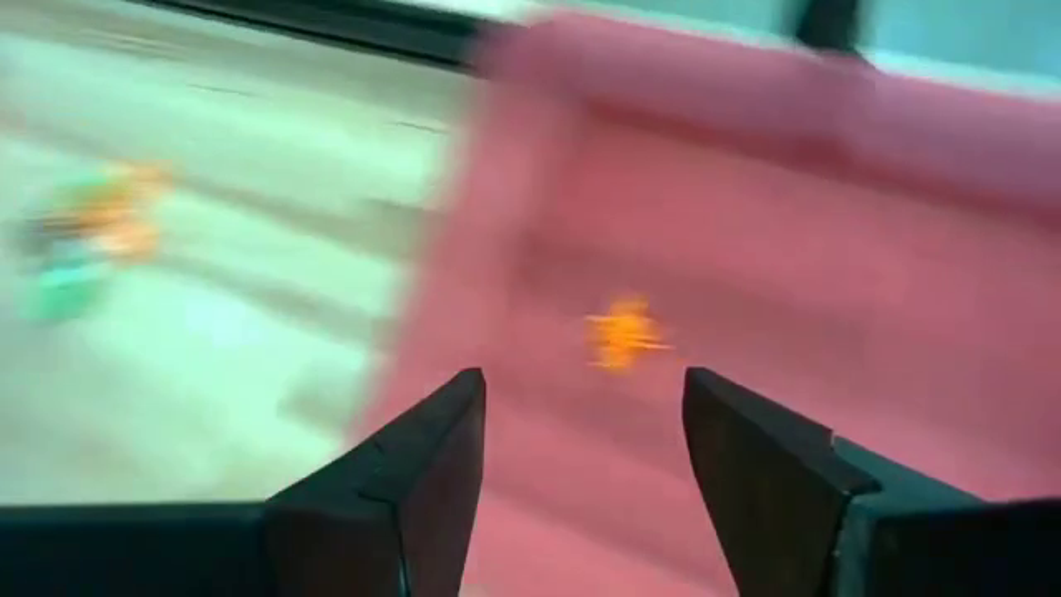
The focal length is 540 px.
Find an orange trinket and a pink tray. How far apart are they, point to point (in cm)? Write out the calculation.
Orange trinket: at (625, 334), depth ≈ 22.2 cm
Pink tray: at (929, 216), depth ≈ 19.9 cm
Gap in the image plane ≈ 11.9 cm
Depth gap = 22.2 - 19.9 = 2.3 cm
Total distance = √(gap in the image plane² + depth gap²) = √(11.9² + 2.3²) = 12.1 cm
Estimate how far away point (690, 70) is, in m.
0.18
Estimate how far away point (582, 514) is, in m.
0.22
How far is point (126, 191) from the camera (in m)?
0.30
